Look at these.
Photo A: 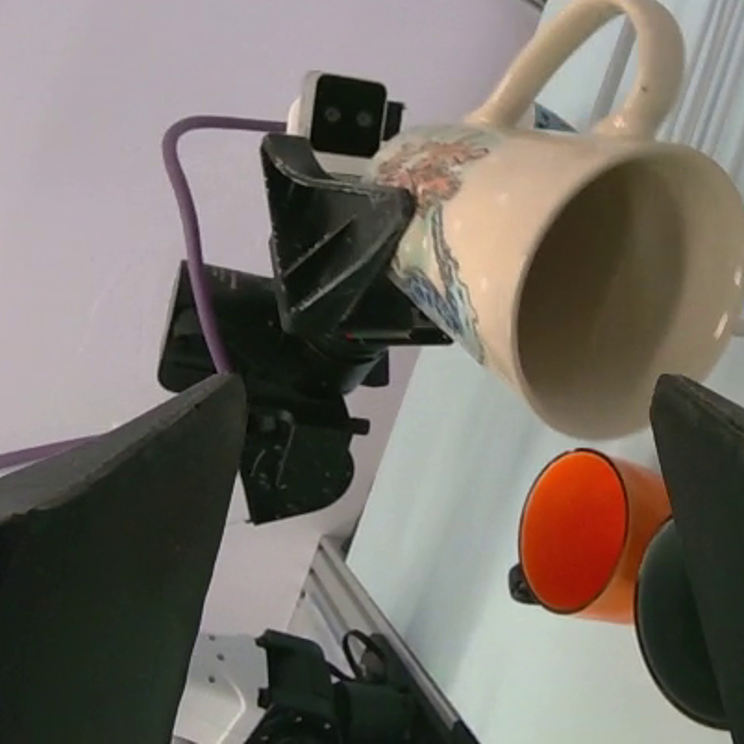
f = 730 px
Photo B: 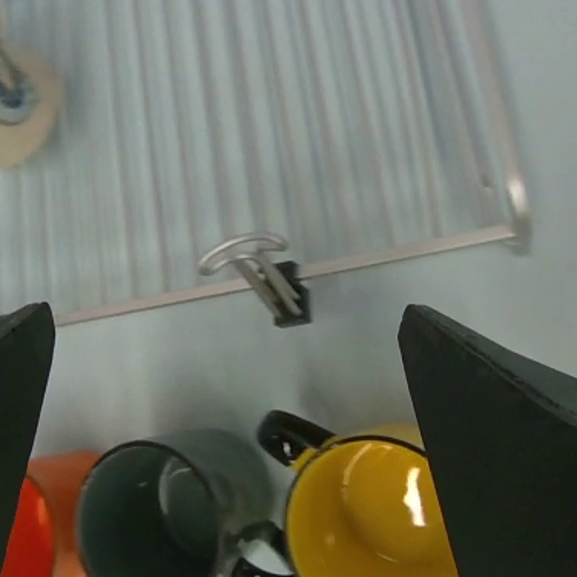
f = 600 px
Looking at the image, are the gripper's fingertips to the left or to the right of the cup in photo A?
Left
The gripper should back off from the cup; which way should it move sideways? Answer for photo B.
Right
